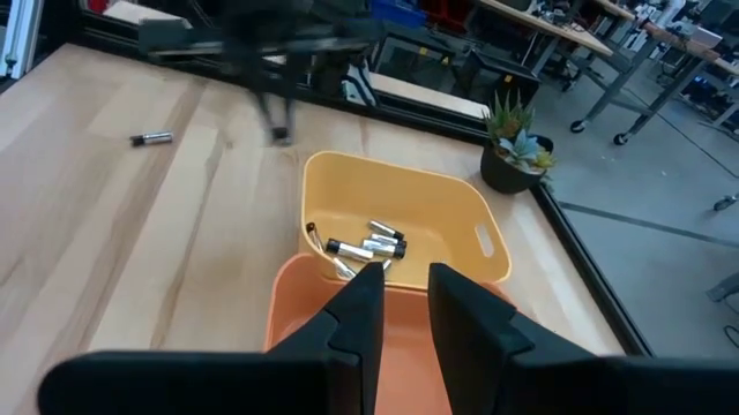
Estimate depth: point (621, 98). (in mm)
3393 mm
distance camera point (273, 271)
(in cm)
35.2 cm
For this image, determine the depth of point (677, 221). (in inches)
105.8 in
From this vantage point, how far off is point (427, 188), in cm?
42.5 cm
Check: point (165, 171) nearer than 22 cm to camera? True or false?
false
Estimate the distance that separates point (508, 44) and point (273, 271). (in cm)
317.2 cm
